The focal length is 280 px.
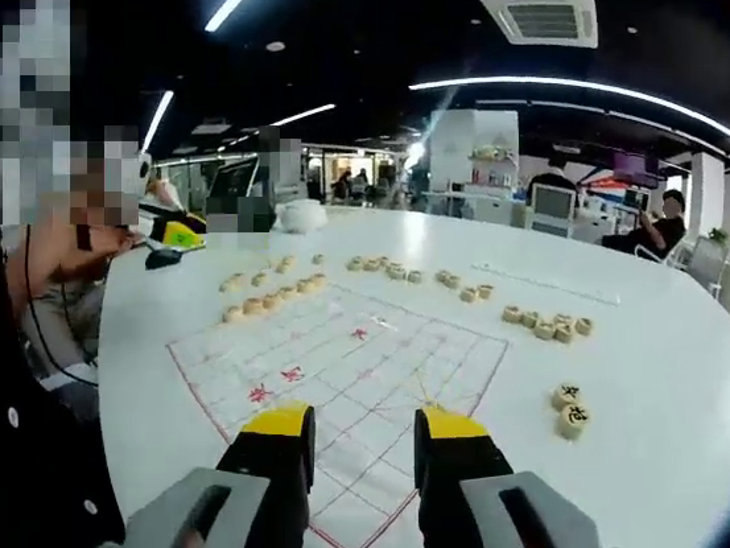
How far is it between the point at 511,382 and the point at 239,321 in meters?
0.296

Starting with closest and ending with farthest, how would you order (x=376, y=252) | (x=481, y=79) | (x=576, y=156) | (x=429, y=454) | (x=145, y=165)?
(x=429, y=454), (x=145, y=165), (x=376, y=252), (x=481, y=79), (x=576, y=156)

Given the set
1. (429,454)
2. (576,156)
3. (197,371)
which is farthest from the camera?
(576,156)

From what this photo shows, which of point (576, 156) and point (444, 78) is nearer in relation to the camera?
point (444, 78)

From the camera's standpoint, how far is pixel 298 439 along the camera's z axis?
3.01 inches

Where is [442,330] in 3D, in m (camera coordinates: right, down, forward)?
(0.084, 0.061, 0.289)

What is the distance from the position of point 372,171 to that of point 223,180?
15.290ft

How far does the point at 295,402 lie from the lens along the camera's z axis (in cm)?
19.2

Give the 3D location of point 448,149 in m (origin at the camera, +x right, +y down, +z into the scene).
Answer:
(1.468, -2.198, 4.435)

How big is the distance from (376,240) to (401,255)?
13.6 centimetres

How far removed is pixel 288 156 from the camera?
508.3 cm

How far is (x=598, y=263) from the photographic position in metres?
0.522

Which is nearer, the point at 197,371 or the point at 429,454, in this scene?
the point at 429,454

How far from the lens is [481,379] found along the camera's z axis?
0.209 metres

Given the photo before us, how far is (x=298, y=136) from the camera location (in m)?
5.206

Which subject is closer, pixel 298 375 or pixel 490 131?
pixel 298 375

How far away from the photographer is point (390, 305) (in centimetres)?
35.1

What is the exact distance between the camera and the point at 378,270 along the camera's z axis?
0.481 m

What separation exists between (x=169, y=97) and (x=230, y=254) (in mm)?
4355

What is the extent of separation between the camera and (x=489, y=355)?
0.239m

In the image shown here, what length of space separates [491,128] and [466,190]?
1.076 m

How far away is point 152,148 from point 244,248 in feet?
20.409

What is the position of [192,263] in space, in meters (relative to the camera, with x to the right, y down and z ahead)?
(-0.387, -0.025, 0.539)
